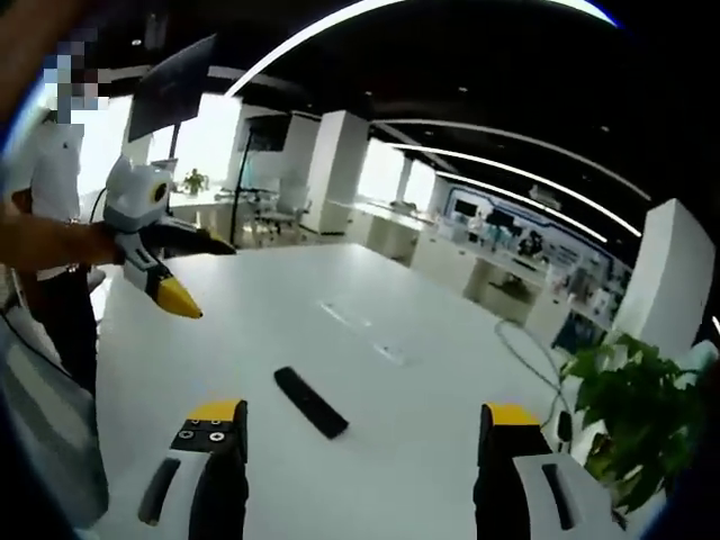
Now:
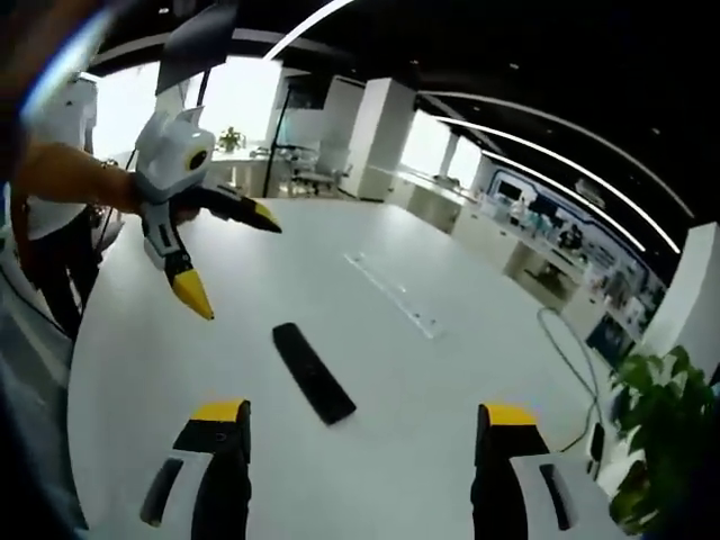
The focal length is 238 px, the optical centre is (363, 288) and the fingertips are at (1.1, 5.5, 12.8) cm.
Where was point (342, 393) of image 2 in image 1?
[334, 413]
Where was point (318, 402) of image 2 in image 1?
[318, 422]
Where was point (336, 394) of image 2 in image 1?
[330, 414]
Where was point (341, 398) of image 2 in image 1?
[334, 417]
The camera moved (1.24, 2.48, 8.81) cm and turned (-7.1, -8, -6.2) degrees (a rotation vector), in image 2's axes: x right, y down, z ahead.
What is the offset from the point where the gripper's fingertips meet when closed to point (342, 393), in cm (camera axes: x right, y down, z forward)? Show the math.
Match in image 1: (334, 413)
Lens distortion: too large to triangulate
Depth by eye ≈ 25.2 cm
Right of the camera ≈ -2.3 cm
Down from the camera ≈ 12.0 cm
Offset = (right, down, depth) − fingertips = (-2.3, 12.0, 25.2) − (1.1, 5.5, 12.8) = (-3.4, 6.5, 12.4) cm
Is that point where the fingertips would close? no
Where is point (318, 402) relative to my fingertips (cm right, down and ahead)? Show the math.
Match in image 1: (318, 422)
Lens distortion: too large to triangulate
Depth by eye ≈ 23.5 cm
Right of the camera ≈ -4.8 cm
Down from the camera ≈ 12.4 cm
Offset = (right, down, depth) − fingertips = (-4.8, 12.4, 23.5) − (1.1, 5.5, 12.8) = (-5.9, 6.9, 10.7) cm
Is that point where the fingertips would close? no
